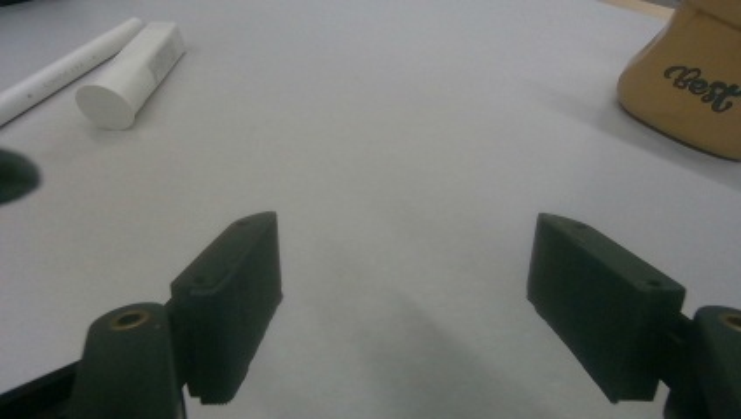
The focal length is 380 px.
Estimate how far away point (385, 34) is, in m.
0.29
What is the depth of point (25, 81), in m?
0.21
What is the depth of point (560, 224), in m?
0.09
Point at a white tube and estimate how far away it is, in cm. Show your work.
Location: (112, 100)
Edges: (117, 56), (150, 91)
Apparent span = √((150 − 117)² + (91 − 56)²) = 48 px
Physical span ≈ 2.5 cm
Distance from the camera = focal length × physical span ÷ apparent span = 380 × 2.5 ÷ 48 = 19.8 cm
